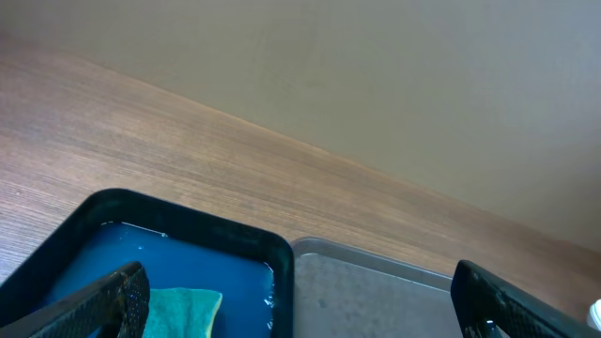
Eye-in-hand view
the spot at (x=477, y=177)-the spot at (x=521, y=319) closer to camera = spot at (x=521, y=319)
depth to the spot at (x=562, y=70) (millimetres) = 550
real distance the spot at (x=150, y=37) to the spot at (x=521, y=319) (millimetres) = 617
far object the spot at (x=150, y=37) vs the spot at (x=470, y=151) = spot at (x=470, y=151)
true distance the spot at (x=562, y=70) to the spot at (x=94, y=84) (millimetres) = 817
